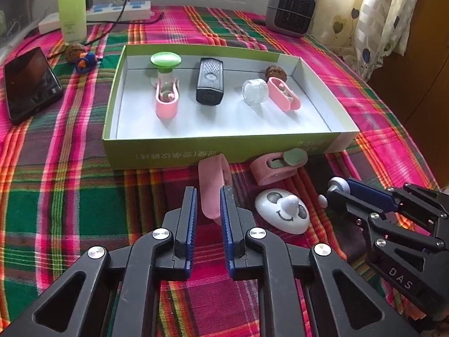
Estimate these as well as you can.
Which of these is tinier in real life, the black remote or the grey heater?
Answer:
the black remote
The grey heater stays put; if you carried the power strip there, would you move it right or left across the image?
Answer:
right
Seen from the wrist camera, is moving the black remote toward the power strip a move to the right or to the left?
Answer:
left
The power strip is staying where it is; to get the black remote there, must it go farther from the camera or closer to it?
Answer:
farther
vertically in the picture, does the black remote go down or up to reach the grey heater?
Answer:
up
